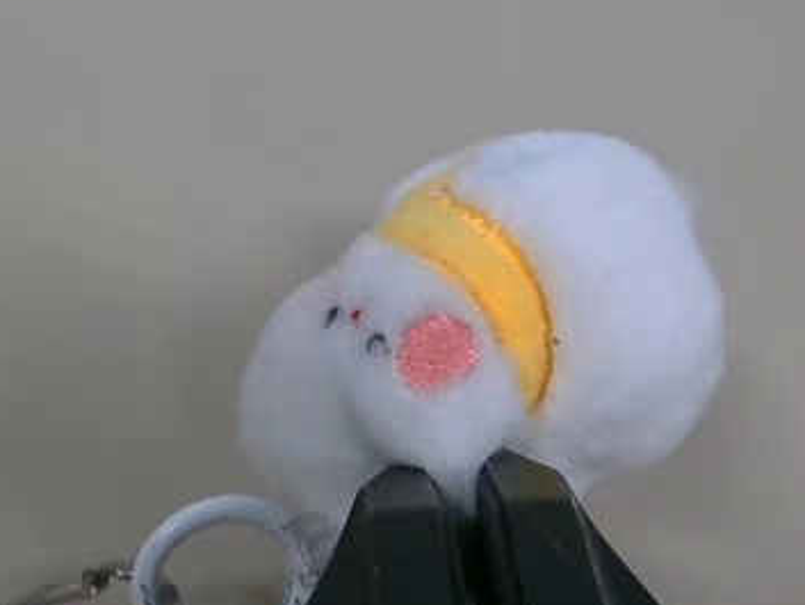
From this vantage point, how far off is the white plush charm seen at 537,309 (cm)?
Somewhere near 9.8 cm.

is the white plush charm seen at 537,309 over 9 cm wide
no

